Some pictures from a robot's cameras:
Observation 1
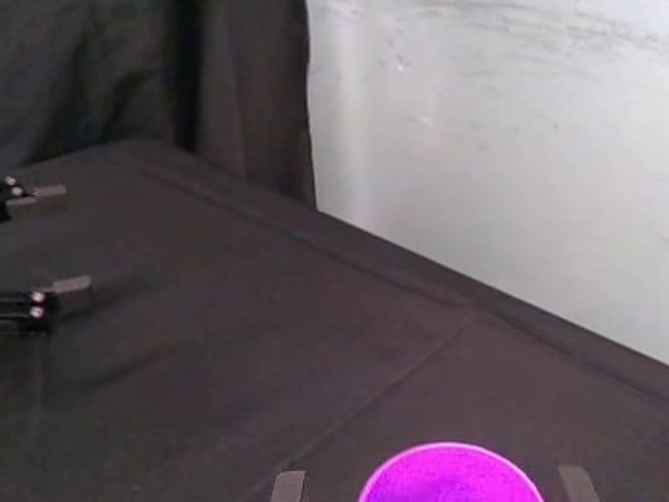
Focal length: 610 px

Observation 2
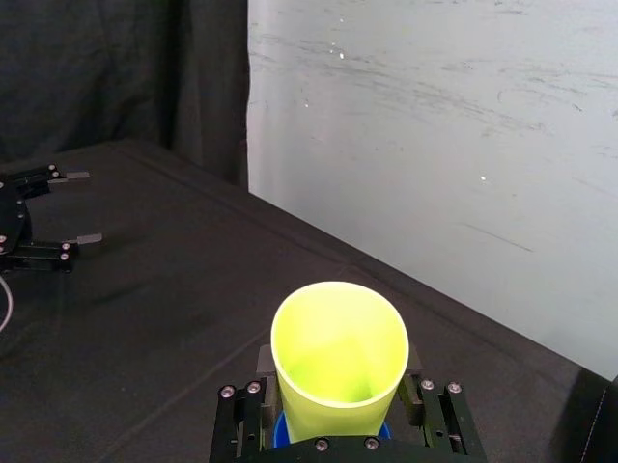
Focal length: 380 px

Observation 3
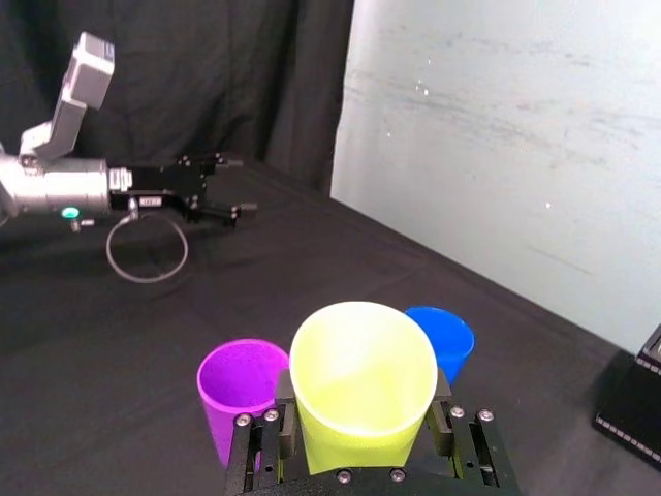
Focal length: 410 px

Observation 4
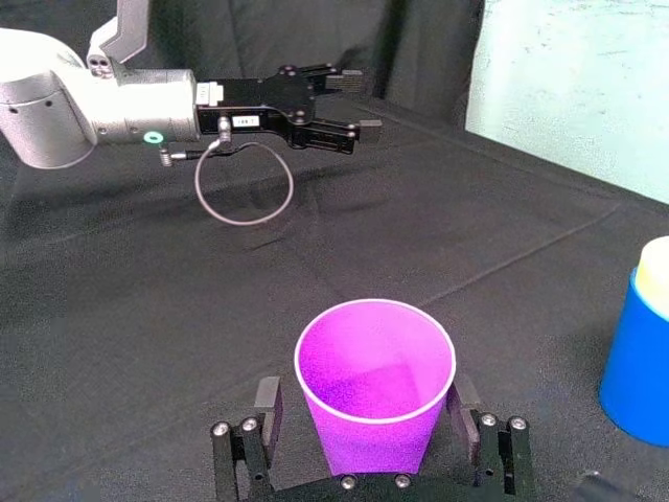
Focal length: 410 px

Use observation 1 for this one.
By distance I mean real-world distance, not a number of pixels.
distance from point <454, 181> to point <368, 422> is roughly 517 millimetres
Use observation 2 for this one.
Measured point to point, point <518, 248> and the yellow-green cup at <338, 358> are 527 millimetres apart.
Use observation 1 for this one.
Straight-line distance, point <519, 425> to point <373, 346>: 121 millimetres.
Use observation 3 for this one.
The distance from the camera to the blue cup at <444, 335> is 359 millimetres.
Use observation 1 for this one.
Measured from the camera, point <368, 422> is 371 millimetres away.
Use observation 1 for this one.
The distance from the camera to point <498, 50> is 703 millimetres.
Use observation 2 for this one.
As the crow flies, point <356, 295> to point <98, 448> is 236 millimetres.
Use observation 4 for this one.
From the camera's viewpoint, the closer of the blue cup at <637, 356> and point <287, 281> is the blue cup at <637, 356>.
